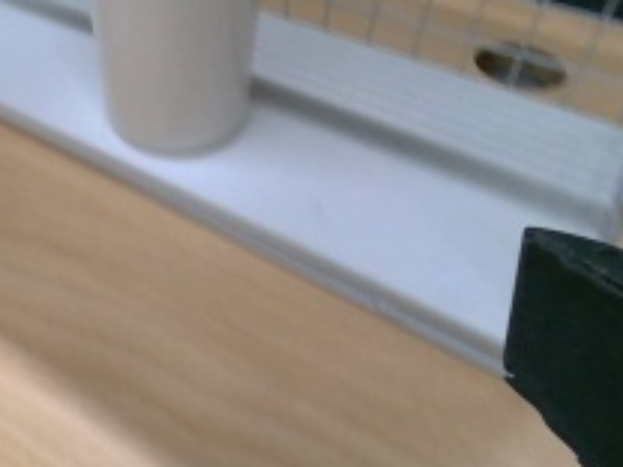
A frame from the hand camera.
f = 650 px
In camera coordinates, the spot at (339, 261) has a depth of 25.0 cm.
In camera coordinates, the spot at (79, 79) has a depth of 31.2 cm.
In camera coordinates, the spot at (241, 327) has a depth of 24.2 cm.
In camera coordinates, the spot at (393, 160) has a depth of 29.4 cm.
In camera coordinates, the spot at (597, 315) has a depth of 8.5 cm.
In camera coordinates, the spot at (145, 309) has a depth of 24.1 cm.
